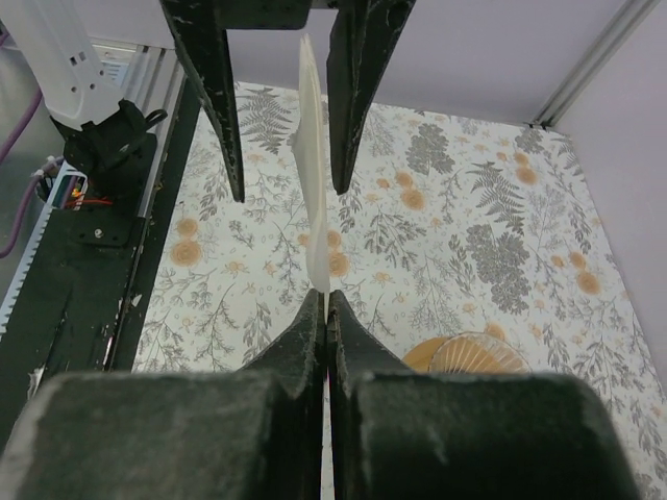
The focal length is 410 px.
How far does the arm still need to advance before the fingertips are even with the dripper at 469,354? Answer: 3.4 inches.
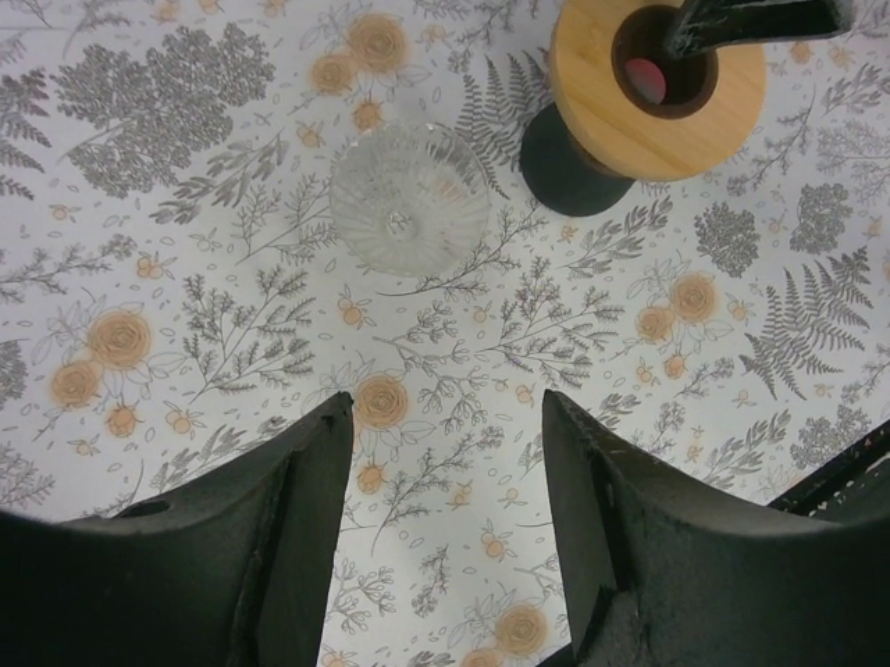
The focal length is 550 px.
How far does the arm still need to advance before the fingertips are even with the cup at 563,167? Answer: 9.6 inches.
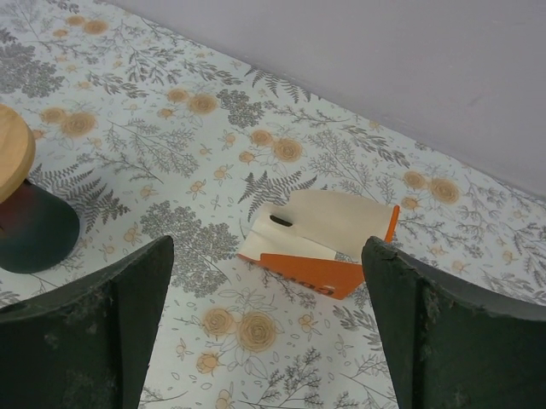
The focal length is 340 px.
How far does the arm still need to advance before the fingertips are even with the orange-and-white box at 320,243? Answer: 5.0 inches.
